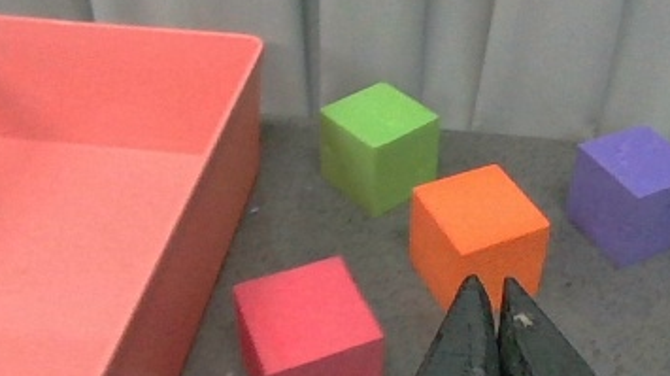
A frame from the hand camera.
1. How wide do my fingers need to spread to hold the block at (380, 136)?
3.2 inches
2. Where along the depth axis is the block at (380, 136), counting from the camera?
19.8 inches
